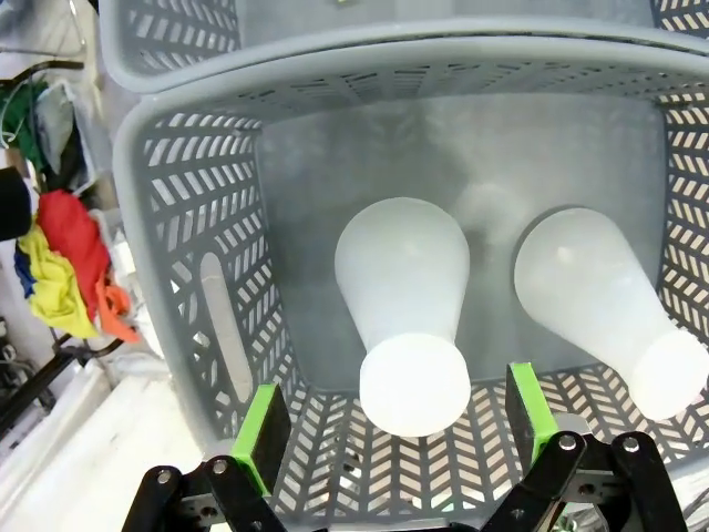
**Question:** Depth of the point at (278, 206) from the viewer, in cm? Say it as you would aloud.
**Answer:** twenty-five centimetres

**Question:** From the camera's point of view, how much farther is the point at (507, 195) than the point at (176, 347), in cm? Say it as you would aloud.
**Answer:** eight centimetres

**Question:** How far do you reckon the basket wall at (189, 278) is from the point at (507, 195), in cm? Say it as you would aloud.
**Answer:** nineteen centimetres

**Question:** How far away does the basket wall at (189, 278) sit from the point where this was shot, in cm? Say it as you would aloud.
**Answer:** seventeen centimetres

